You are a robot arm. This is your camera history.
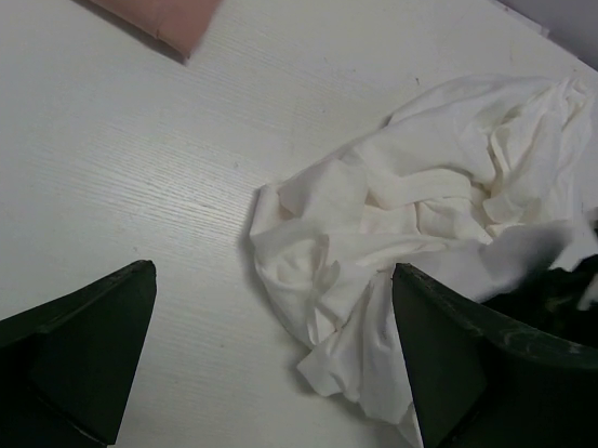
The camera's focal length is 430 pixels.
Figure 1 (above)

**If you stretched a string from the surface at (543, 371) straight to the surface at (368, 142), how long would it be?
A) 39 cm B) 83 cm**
A)

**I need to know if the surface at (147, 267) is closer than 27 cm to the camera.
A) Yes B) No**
A)

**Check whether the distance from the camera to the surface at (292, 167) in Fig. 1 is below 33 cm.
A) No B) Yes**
A)

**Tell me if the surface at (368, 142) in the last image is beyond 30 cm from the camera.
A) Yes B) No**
A)

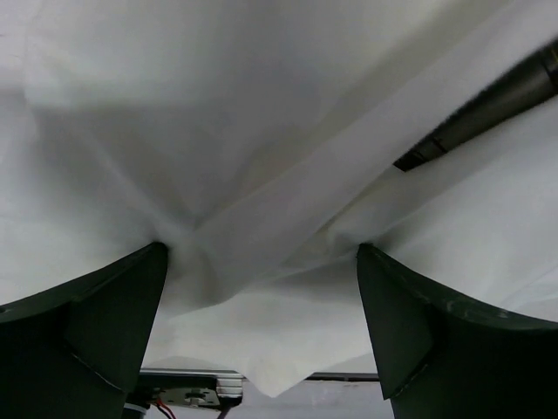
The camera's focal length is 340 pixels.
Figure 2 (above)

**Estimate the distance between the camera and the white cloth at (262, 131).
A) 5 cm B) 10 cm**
B)

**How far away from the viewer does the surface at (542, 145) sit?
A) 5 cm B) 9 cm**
B)

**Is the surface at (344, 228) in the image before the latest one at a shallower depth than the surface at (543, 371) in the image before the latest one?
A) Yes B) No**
B)

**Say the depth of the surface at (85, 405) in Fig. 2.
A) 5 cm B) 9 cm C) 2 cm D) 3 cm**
B)

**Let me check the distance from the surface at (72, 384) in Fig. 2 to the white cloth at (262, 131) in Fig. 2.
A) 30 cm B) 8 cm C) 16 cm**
B)

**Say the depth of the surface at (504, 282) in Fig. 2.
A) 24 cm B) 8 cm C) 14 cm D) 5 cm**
C)

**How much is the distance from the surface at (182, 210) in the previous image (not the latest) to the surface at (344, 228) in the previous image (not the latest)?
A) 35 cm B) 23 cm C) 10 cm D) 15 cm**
D)

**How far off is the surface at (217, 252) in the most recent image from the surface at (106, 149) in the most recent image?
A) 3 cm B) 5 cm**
B)

